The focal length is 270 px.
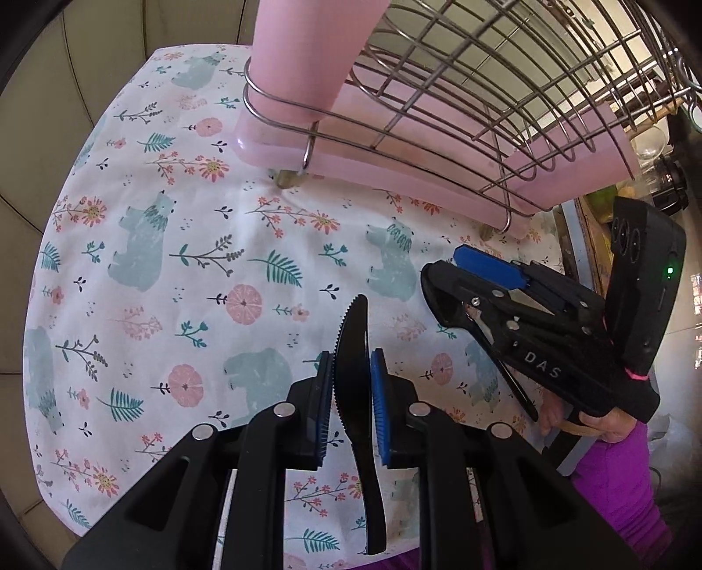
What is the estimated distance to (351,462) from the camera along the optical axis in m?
0.120

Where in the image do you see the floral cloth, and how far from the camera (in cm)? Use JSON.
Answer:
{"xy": [184, 262], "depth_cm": 11.1}

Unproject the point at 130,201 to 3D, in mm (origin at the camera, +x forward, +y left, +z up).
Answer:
(104, 119, 47)

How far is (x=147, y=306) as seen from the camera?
101 mm

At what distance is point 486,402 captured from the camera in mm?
160

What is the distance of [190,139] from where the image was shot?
0.402 ft

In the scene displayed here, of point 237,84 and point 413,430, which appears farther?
point 237,84

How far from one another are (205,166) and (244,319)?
90mm

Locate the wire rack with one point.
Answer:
(482, 88)

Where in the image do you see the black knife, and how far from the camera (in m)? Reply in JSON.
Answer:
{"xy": [358, 394], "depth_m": 0.113}

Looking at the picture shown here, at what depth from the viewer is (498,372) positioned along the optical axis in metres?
0.171

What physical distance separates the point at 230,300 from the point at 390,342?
3.35 inches

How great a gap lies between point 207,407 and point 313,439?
0.064 meters

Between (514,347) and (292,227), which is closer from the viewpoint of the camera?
(514,347)

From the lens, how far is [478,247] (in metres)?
0.192

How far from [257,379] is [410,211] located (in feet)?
0.450

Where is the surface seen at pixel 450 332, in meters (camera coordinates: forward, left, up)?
(0.161, -0.062, -0.027)

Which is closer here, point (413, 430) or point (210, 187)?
point (413, 430)

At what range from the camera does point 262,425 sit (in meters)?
0.068

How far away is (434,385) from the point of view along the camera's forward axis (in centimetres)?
14.7

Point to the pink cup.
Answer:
(306, 52)
